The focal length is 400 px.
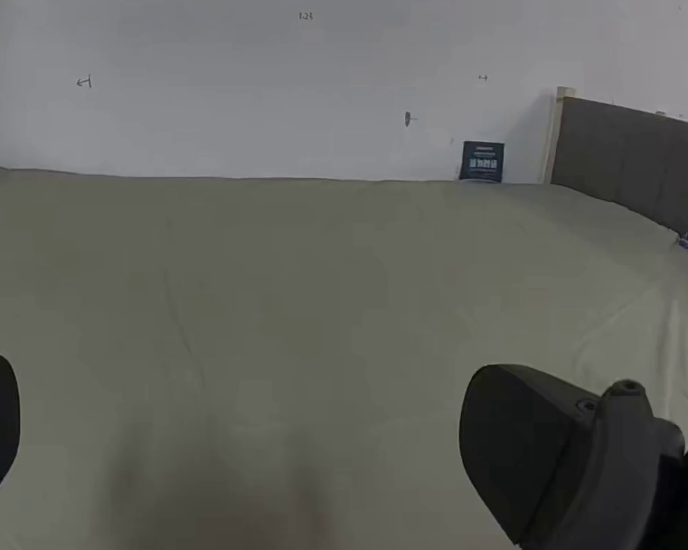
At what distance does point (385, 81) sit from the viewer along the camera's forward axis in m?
1.090

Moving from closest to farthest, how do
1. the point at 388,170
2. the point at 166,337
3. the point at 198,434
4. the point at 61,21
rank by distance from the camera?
1. the point at 198,434
2. the point at 166,337
3. the point at 61,21
4. the point at 388,170

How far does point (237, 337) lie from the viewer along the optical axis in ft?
1.481

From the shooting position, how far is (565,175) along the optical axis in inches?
48.64

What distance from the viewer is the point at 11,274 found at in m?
0.442

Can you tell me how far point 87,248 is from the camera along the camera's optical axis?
55.7cm

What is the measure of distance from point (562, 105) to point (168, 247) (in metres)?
1.345

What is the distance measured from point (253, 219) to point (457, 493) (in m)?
0.620

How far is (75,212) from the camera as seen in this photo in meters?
0.673

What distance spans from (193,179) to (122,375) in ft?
2.446

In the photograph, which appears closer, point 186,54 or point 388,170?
point 186,54

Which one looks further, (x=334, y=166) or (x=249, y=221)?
(x=334, y=166)

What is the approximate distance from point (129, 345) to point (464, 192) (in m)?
0.959

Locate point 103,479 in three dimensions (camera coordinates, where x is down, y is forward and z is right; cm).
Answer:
(17.9, 25.9, -17.6)

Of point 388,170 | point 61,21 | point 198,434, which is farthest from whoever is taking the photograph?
point 388,170

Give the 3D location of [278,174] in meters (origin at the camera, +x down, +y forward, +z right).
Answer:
(-0.299, 1.138, -0.192)

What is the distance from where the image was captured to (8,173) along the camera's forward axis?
2.690 feet

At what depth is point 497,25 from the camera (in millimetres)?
1096

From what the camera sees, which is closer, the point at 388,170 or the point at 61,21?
the point at 61,21

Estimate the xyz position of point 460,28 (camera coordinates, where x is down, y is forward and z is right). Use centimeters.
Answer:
(-73.9, 107.0, 41.4)

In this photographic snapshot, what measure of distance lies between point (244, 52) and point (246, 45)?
24 millimetres

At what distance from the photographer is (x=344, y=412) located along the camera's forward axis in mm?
381

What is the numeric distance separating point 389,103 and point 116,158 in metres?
0.848
